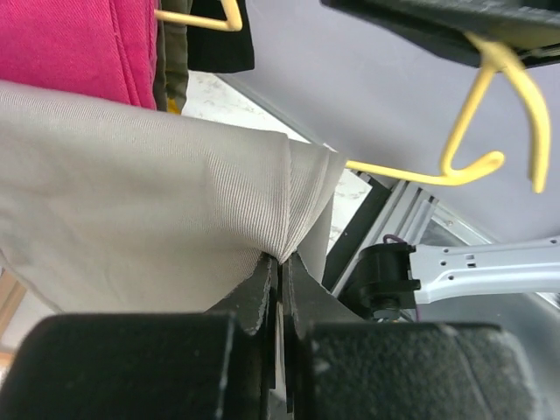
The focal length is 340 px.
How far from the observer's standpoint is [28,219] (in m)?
0.206

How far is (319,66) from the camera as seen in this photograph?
0.640m

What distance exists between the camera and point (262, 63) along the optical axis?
702 millimetres

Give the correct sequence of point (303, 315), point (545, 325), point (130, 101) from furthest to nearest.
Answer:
point (545, 325) → point (130, 101) → point (303, 315)

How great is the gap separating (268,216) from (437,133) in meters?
0.576

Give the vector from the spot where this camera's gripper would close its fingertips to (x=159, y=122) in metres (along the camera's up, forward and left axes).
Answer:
(0.059, 0.009, 0.056)

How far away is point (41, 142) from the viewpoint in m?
0.163

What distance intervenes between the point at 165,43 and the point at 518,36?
1.084 feet

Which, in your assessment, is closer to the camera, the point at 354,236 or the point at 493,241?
the point at 354,236

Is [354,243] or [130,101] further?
[354,243]

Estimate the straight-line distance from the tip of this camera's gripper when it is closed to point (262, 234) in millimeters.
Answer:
20

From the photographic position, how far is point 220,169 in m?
0.146

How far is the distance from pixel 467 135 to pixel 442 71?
124 mm

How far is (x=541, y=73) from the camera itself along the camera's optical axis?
1.567 ft

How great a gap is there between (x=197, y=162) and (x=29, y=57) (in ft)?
0.416

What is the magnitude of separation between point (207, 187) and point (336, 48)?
0.546 m

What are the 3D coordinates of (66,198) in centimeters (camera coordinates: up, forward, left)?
(0.7, 18.5, 11.8)

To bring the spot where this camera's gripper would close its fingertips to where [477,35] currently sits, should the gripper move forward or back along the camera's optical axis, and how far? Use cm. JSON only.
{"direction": "back", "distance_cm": 3.1}

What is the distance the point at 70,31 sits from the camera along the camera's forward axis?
179 mm

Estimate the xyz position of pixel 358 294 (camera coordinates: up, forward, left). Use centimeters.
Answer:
(-10.9, 44.8, -9.6)

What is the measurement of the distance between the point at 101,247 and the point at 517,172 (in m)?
0.649

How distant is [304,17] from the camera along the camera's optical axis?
59.4 centimetres

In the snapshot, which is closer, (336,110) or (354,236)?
(354,236)

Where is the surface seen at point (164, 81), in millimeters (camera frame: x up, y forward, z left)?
(140, 369, 131)

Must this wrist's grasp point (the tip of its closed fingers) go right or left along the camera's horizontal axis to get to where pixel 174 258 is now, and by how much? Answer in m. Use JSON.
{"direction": "left", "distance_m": 0.053}

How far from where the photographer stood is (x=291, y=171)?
143 mm

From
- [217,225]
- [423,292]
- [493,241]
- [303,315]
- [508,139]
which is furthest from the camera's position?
[493,241]
